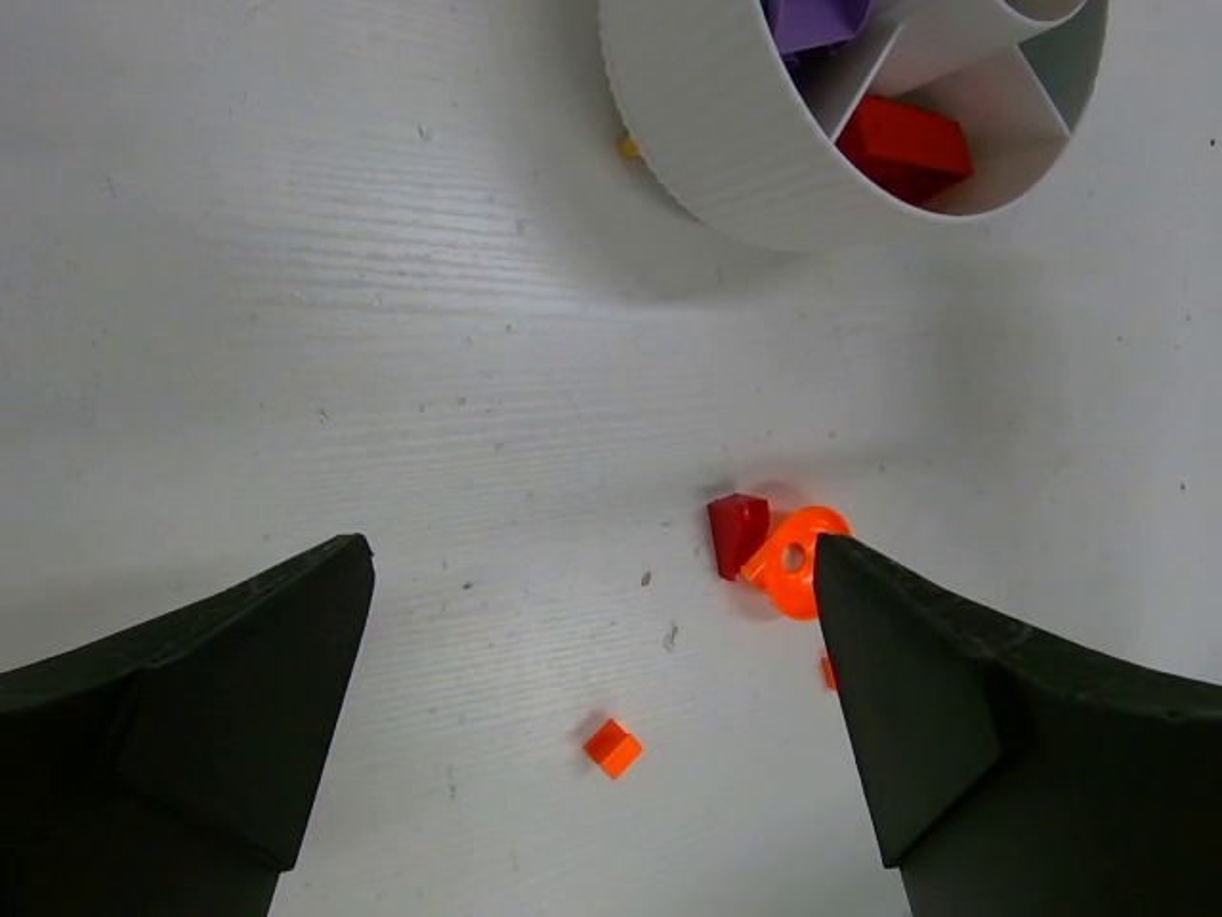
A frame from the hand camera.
Going from the dish at column 753, row 182 to the red brick at column 902, row 148 in camera left/right, up/down and forward/back terms: 46 mm to the right, 13 mm up and 5 mm forward.
The small orange brick at column 611, row 747, as compared with the red brick at column 902, row 148, is found further to the left in the image.
For the small orange brick at column 611, row 747 versus the red brick at column 902, row 148 in the camera frame, the vertical direction is down.
